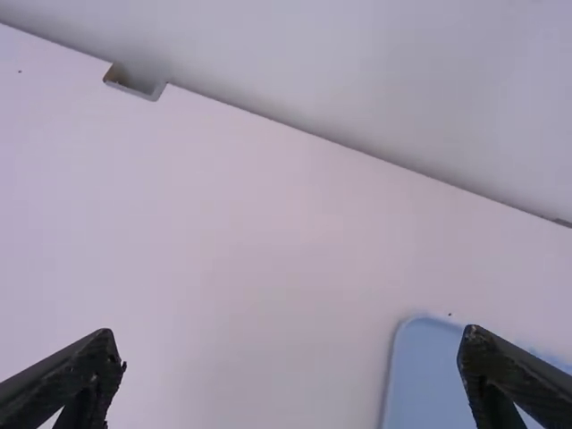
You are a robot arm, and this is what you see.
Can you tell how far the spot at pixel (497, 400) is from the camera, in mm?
81 millimeters, roughly.
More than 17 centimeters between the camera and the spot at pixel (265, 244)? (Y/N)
Y
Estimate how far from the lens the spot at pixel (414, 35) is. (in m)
About 0.31 meters from the camera.
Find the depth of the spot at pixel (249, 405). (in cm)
30 centimeters.
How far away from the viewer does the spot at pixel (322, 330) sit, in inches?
Roughly 13 inches.
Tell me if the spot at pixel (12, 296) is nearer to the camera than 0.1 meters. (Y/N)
N
